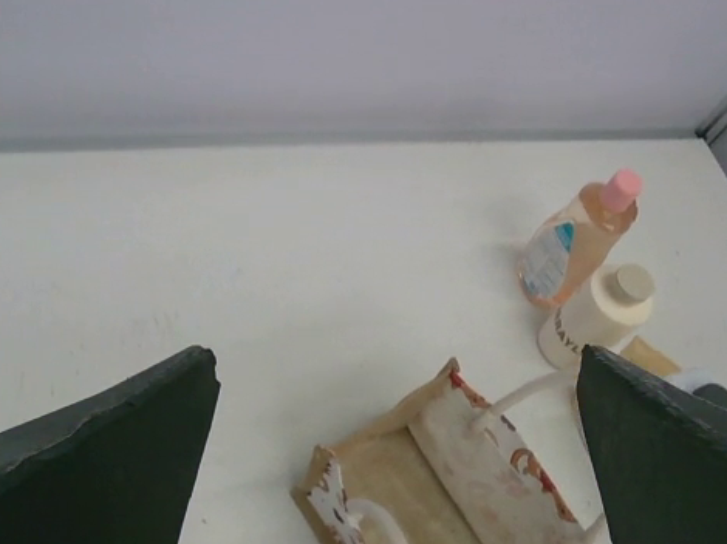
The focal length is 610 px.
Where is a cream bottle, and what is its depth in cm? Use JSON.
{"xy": [574, 241], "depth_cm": 63.3}
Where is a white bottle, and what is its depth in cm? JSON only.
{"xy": [611, 303], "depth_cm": 58.9}
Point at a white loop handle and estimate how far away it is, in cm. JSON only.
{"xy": [358, 507], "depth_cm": 41.3}
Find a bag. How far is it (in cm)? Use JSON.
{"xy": [436, 515], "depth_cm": 57.5}
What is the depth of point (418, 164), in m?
0.802
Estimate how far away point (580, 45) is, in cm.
77.8
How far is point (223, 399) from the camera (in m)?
0.586
